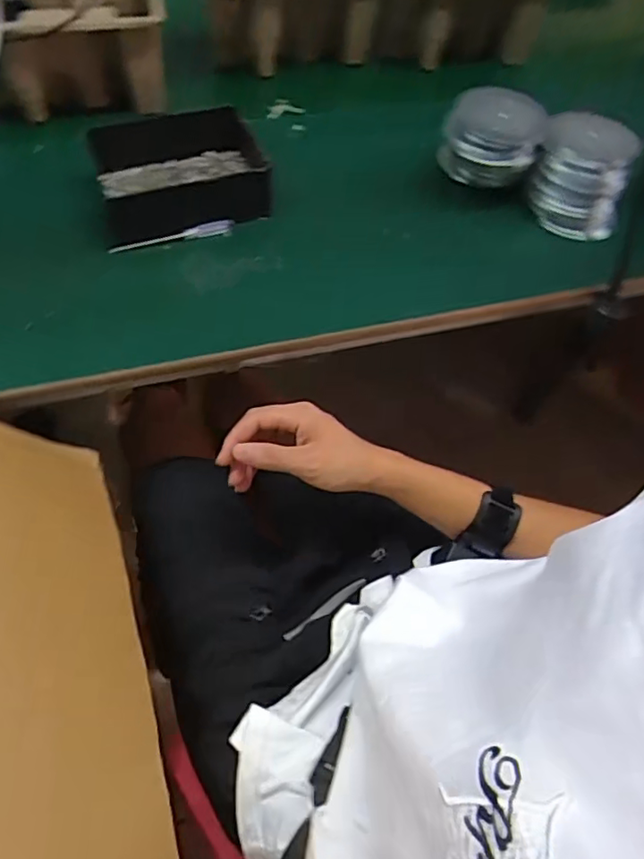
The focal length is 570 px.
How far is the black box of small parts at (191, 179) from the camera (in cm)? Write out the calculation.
Edge pixels: (100, 189), (267, 160)
Physical size ≈ 17.5 cm
Size in pixels = √((267 − 100)² + (189 − 160)²) = 169 px
Distance = focal length × physical size ÷ size in pixels = 570 × 17.5 ÷ 169 = 59.0 cm
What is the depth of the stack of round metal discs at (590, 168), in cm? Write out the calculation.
Edge pixels: (601, 115), (561, 237)
Physical size ≈ 14.0 cm
Size in pixels = √((601 − 561)² + (237 − 115)²) = 128 px
Distance = focal length × physical size ÷ size in pixels = 570 × 14.0 ÷ 128 = 62.3 cm
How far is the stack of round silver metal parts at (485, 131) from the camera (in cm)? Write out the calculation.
Edge pixels: (441, 134), (544, 134)
Physical size ≈ 11.5 cm
Size in pixels = 544 − 441 = 103 px
Distance = focal length × physical size ÷ size in pixels = 570 × 11.5 ÷ 103 = 63.6 cm
